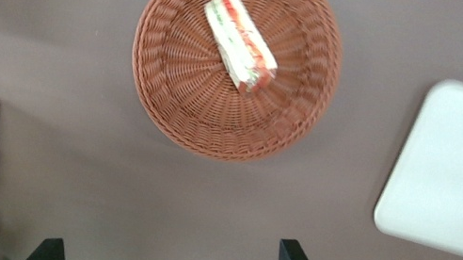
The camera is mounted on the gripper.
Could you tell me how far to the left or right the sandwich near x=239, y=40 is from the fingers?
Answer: 2.4 inches to the right
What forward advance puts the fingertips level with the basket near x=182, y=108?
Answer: ~16.6 inches
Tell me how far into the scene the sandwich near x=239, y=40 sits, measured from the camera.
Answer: ~18.5 inches
